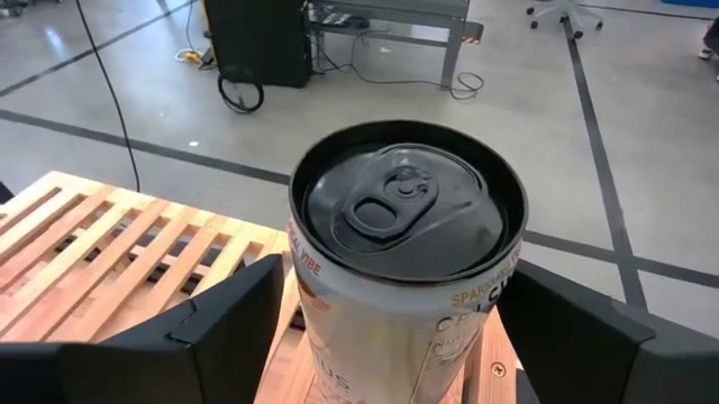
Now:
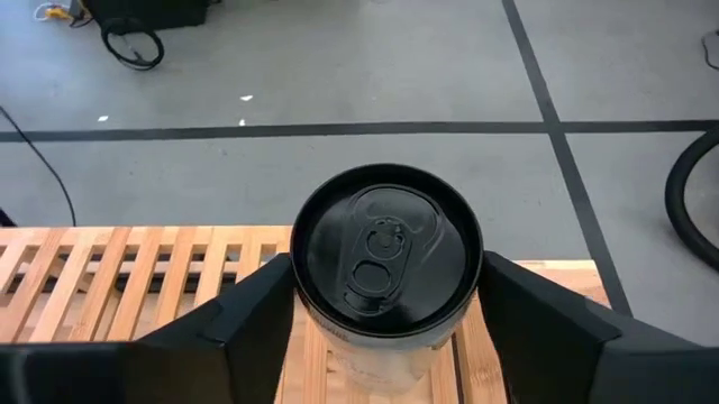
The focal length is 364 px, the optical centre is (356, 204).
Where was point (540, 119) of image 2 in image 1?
[611, 247]
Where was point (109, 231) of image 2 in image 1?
[150, 200]
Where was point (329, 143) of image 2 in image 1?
hidden
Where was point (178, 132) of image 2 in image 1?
[250, 171]
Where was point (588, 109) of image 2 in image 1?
[668, 250]
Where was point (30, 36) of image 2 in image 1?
[166, 70]
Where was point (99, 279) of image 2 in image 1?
[117, 243]
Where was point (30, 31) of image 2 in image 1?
[168, 66]
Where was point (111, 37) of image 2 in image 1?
[225, 82]
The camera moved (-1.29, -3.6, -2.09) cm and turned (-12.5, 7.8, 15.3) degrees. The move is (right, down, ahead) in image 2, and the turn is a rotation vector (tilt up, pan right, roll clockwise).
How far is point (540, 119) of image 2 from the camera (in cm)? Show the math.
In image 1: (611, 247)
Lens distortion: small
Without the rotation = (611, 247) rotated by (12.5, -7.8, -15.3) degrees = (539, 110)
Shift in y = 110 - 119 = -9 px, too small to triangulate
Depth by eye ~ 178.8 cm
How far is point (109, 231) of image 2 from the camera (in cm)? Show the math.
In image 1: (150, 200)
Lens distortion: small
Without the rotation = (150, 200) rotated by (12.5, -7.8, -15.3) degrees = (73, 184)
Shift in y = 184 - 231 = -47 px
Pixels from centre = 184 - 204 = -20 px
Depth = (focal length * move down - pixels from centre * move ahead) / shift = (364 * (-3.6) - (-20) * (-2.09)) / (-47) = (-1310.4 - 41.8) / (-47) = -1352.2 / (-47) = 28.8 cm
